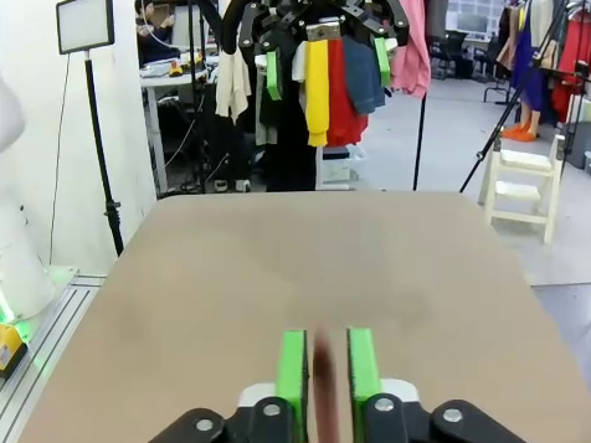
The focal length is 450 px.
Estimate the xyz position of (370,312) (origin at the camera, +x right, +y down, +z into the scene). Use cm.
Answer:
(9.1, 11.1, 53.9)

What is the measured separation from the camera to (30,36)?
1275 mm

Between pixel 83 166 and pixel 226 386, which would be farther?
pixel 83 166

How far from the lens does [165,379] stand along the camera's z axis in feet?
1.481

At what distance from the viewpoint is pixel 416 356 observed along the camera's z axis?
0.467m

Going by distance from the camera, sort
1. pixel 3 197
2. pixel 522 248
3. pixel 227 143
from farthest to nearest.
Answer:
pixel 227 143, pixel 522 248, pixel 3 197

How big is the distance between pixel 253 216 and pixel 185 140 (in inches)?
106.78

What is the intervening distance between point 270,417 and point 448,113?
5.115m

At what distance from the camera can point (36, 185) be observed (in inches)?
59.17

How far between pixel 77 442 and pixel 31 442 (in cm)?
5.4

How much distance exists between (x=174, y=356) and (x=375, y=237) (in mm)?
364

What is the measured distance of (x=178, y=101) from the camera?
10.857ft

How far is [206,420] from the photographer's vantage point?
0.334 feet

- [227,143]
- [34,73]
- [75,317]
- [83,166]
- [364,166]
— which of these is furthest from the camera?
[364,166]

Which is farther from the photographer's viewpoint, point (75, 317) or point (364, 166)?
point (364, 166)

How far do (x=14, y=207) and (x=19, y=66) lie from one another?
3.025 ft

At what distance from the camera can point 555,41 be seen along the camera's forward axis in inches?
131.30

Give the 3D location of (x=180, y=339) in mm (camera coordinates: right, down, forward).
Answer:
(-136, 138, 507)

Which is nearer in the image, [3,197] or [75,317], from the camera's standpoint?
[3,197]

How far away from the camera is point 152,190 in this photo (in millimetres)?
2164

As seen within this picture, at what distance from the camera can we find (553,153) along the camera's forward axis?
2.251m

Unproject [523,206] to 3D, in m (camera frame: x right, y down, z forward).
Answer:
(1.488, -0.104, 2.695)

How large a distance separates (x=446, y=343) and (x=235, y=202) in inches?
18.70
